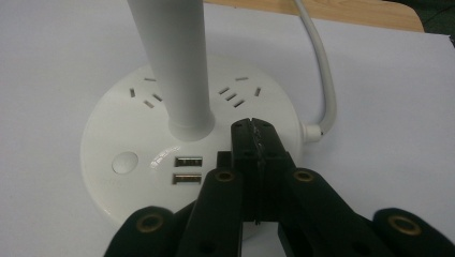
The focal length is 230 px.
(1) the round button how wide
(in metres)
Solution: 0.013m
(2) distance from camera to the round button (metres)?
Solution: 0.113m
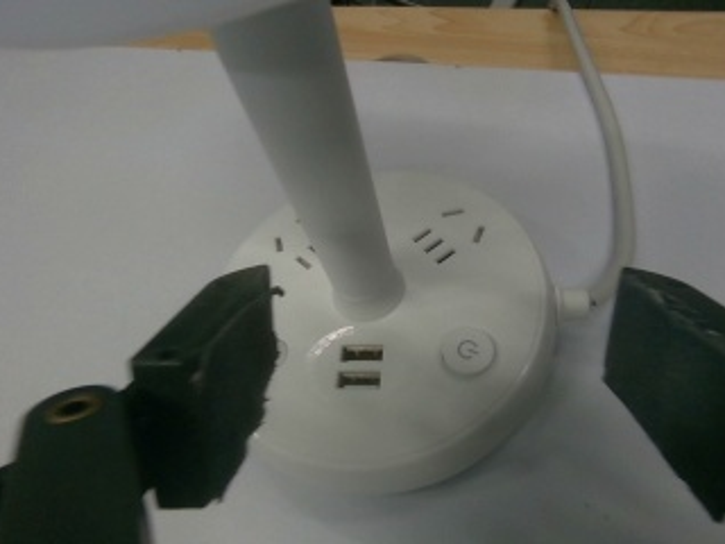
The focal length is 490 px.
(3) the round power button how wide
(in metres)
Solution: 0.016m
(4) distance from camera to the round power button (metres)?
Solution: 0.147m
